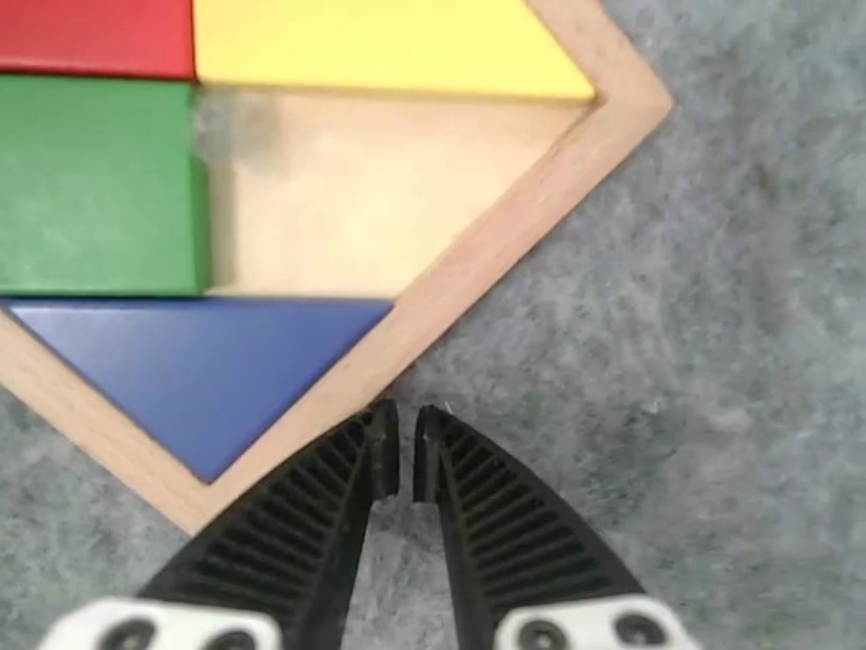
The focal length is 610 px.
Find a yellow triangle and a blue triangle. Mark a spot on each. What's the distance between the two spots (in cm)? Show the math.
Yellow triangle: at (403, 46), depth ≈ 10.8 cm
Blue triangle: at (203, 373), depth ≈ 11.2 cm
Difference in the image plane ≈ 6.9 cm
Depth difference = 11.2 − 10.8 = 0.4 cm
Total distance = √(difference in the image plane² + depth difference²) = √(6.9² + 0.4²) = 6.9 cm
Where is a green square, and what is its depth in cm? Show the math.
Pixel: (103, 182)
Opposite edges: (104, 79), (104, 294)
Apparent span = 294 − 79 = 215 px
Actual span ≈ 3.6 cm
Distance = focal length × actual span / apparent span = 610 × 3.6 / 215 = 10.2 cm
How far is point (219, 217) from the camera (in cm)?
11.3
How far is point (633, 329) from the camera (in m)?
0.13
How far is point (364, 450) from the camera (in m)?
0.10
